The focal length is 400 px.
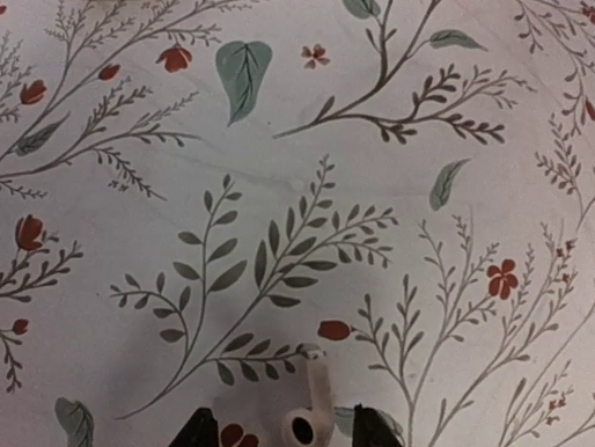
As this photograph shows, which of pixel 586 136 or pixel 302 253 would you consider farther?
pixel 586 136

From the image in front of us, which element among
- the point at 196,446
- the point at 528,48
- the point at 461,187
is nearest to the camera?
the point at 196,446

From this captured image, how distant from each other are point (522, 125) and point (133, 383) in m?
0.167

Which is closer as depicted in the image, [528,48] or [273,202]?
[273,202]

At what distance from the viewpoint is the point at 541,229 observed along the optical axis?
0.130 metres

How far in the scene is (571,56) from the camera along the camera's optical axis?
0.502ft

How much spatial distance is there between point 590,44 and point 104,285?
25.1 cm

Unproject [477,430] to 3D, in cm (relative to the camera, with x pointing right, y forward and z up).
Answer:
(6.2, 11.2, -7.0)

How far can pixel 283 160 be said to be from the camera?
0.123 metres

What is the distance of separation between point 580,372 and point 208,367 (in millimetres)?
139

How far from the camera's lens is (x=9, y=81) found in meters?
0.117

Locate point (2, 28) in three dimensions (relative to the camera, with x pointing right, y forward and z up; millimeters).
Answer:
(-125, 121, 84)

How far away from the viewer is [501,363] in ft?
0.387

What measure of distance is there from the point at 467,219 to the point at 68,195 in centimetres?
13.2

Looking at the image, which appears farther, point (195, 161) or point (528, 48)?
point (528, 48)

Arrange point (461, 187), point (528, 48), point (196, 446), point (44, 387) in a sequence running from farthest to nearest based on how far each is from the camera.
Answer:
point (528, 48)
point (461, 187)
point (44, 387)
point (196, 446)

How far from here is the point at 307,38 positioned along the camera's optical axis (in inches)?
5.26

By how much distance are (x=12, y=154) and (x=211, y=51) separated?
0.080m

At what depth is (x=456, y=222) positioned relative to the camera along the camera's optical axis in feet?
0.413

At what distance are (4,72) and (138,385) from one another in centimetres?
12.8

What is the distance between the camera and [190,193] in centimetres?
11.7

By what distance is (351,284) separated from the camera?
117mm

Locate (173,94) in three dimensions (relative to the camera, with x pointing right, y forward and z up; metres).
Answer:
(-0.041, 0.123, 0.043)
